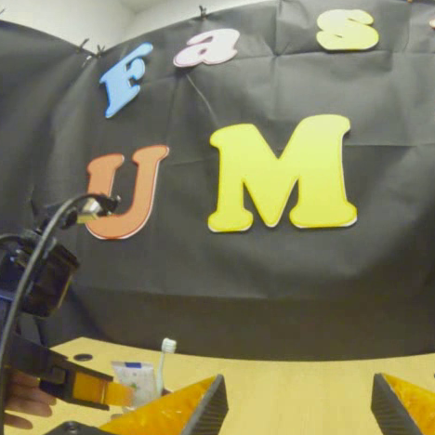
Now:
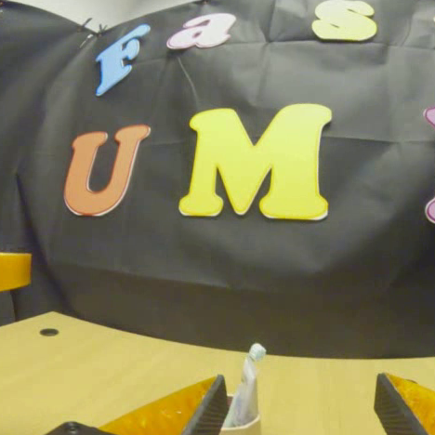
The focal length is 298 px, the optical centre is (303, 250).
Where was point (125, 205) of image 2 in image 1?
[151, 226]
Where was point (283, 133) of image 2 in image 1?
[305, 144]
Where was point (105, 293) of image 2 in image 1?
[138, 313]
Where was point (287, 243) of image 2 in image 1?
[320, 250]
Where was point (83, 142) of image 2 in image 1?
[98, 166]
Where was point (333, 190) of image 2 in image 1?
[359, 196]
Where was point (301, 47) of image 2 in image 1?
[309, 59]
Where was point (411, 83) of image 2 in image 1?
[419, 87]
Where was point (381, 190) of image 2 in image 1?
[404, 192]
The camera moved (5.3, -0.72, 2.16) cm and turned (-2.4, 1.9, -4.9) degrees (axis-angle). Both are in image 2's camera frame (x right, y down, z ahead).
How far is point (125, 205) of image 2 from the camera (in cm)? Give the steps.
Match in image 1: (151, 226)
Lens distortion: too large to triangulate
Depth ~ 70.4 cm
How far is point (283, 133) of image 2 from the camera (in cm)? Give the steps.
Match in image 1: (305, 144)
Lens distortion: too large to triangulate
Depth ~ 65.8 cm
